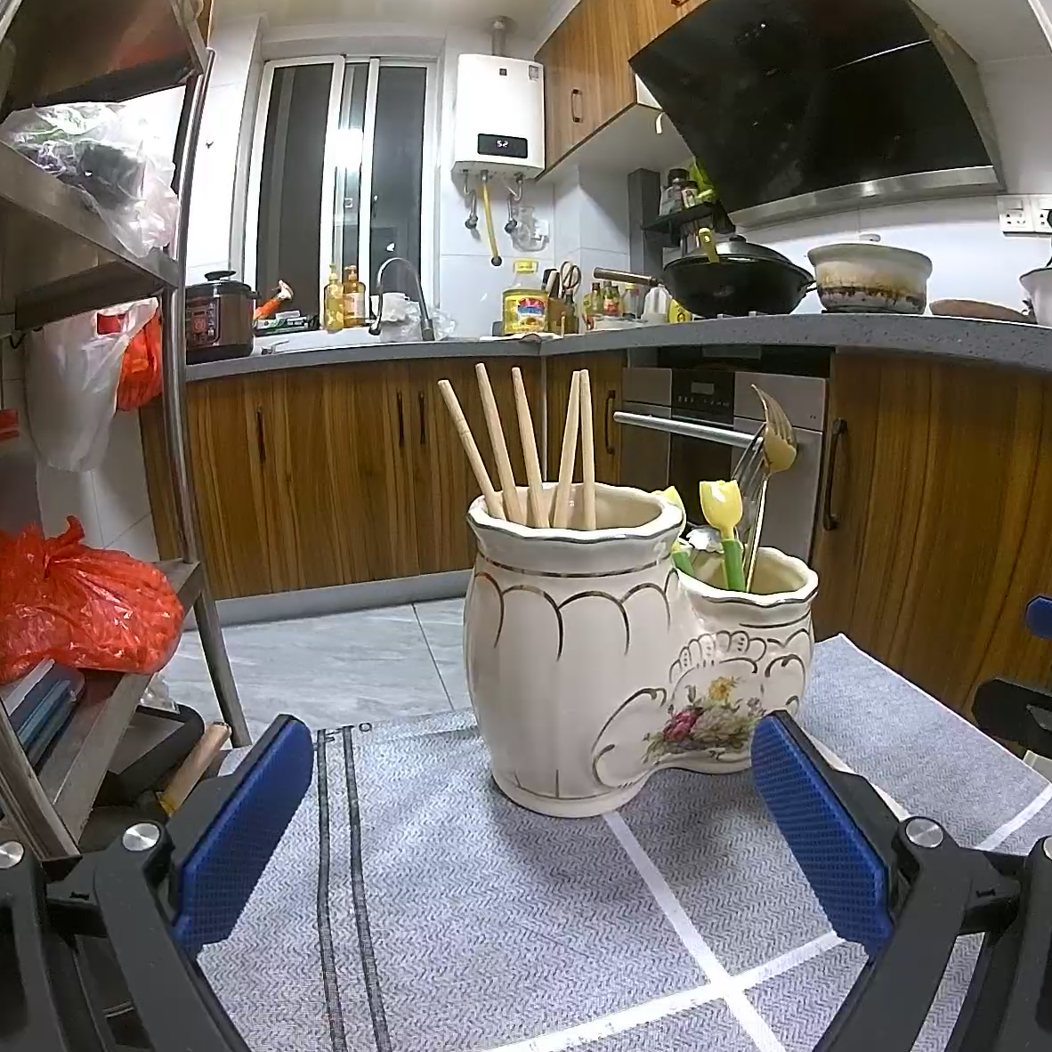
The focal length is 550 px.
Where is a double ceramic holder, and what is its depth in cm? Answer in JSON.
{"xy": [623, 663], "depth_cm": 19.2}
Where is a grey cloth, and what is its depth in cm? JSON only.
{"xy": [498, 921], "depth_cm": 17.4}
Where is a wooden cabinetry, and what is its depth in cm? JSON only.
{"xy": [320, 485], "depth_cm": 146.6}
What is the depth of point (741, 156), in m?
1.08
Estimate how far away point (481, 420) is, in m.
1.56
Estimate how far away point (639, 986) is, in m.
0.14
